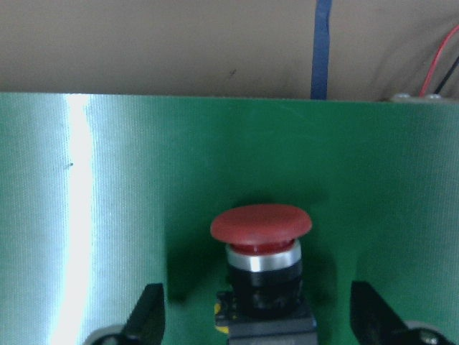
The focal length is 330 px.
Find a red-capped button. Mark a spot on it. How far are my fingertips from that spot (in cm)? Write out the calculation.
Where the fingertips would meet: at (255, 292), depth ≈ 16.0 cm
Red-capped button: at (257, 226), depth ≈ 13.0 cm
Ahead = object depth - fingertip depth = 13.0 - 16.0 = -3.0 cm
Right of the fingertips ≈ -0.2 cm
Down from the fingertips ≈ -3.7 cm
Total distance = √(ahead² + right² + down²) = √((-3.0)² + (-0.2)² + (-3.7)²) = 4.8 cm
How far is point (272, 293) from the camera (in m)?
0.130
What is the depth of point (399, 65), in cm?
21.2
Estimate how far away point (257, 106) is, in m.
0.147
